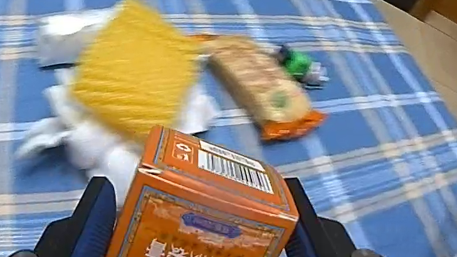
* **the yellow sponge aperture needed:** 5cm.
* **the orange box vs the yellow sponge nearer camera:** The orange box.
